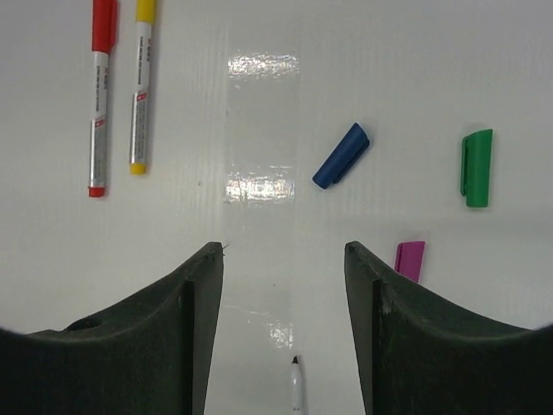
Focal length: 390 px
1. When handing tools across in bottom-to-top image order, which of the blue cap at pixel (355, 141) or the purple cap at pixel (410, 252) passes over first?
the purple cap
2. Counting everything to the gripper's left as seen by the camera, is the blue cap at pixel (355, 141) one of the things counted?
no
